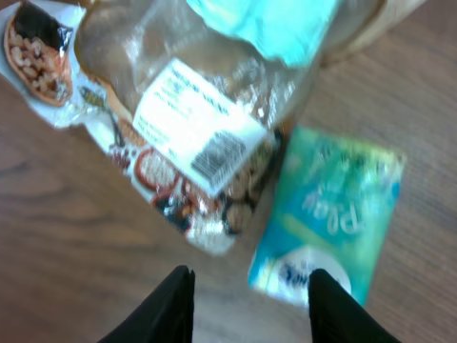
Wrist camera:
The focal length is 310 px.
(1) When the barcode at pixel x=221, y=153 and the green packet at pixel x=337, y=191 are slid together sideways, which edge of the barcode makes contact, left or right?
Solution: right
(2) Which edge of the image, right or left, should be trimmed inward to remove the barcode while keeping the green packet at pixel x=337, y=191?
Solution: left
